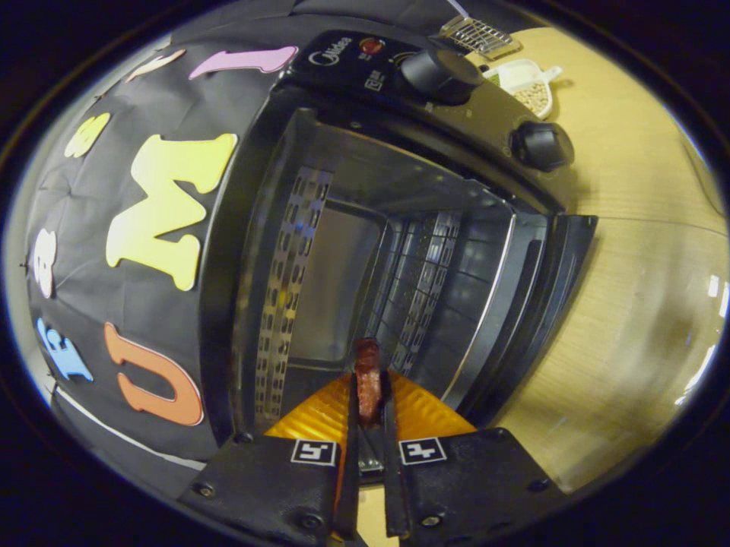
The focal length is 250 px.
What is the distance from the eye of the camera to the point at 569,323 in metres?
0.12

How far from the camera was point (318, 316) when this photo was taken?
0.967 ft

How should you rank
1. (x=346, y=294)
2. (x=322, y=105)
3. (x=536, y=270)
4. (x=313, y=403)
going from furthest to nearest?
(x=346, y=294) > (x=536, y=270) > (x=313, y=403) > (x=322, y=105)

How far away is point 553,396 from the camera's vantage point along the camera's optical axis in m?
0.10

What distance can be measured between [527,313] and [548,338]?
26mm

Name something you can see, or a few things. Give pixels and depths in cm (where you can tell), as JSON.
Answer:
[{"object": "food", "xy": [368, 377]}, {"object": "small white dish", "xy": [532, 88]}, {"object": "toaster oven", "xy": [334, 250], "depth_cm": 28.3}, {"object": "knobs", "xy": [541, 145], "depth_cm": 8.3}, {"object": "wooden table", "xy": [639, 303]}]

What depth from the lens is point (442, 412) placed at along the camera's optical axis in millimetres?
85

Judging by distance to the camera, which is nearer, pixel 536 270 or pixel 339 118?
pixel 339 118

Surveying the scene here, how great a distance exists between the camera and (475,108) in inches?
3.06

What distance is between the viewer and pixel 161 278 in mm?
277

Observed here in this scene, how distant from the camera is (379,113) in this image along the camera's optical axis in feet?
0.26

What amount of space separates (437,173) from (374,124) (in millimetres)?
53

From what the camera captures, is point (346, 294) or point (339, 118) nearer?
point (339, 118)

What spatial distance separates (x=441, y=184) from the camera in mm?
140

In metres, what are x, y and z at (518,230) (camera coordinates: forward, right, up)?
(0.129, 0.095, 0.031)

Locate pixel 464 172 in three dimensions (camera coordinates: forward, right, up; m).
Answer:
(0.112, 0.053, 0.062)

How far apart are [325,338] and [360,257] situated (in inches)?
4.95

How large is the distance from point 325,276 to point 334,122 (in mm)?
216
